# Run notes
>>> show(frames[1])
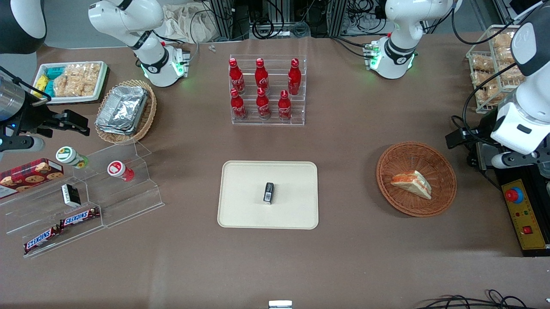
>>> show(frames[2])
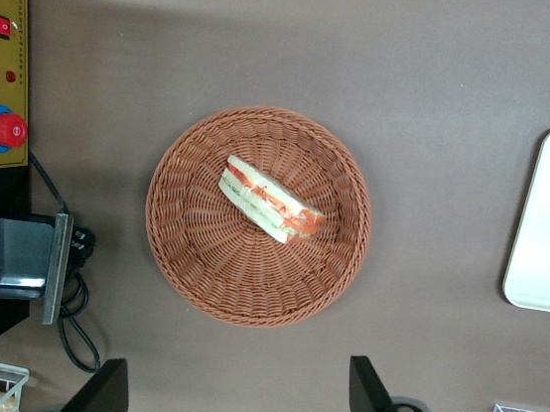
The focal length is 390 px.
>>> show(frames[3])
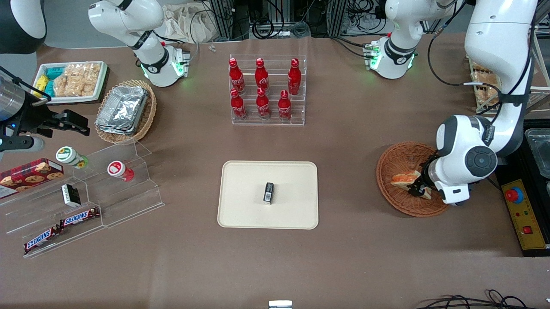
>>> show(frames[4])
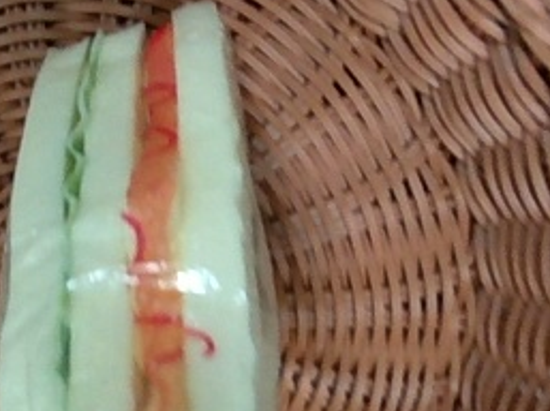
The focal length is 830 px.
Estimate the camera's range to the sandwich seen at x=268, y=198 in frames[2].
45.6 centimeters
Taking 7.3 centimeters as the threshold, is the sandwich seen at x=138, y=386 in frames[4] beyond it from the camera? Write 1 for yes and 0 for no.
1
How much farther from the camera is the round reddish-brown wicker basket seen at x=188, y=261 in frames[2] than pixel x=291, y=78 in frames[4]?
32.8 centimeters
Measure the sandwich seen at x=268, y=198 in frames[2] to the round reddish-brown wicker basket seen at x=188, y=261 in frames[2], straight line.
16.6 centimeters
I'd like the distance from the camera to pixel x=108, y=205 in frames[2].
56.6 centimeters
